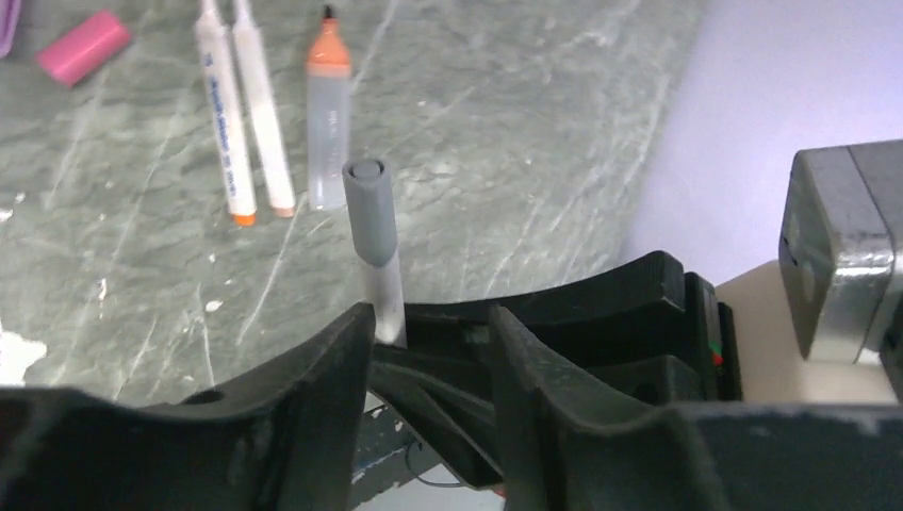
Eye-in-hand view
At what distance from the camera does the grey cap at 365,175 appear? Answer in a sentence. The range from the camera to the grey cap at 365,175 is 11.2 centimeters.
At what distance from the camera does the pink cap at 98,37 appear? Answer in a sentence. The range from the camera to the pink cap at 98,37 is 16.7 centimeters.
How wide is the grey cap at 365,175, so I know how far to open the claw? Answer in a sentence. From the image, the width of the grey cap at 365,175 is estimated at 1.1 centimeters.
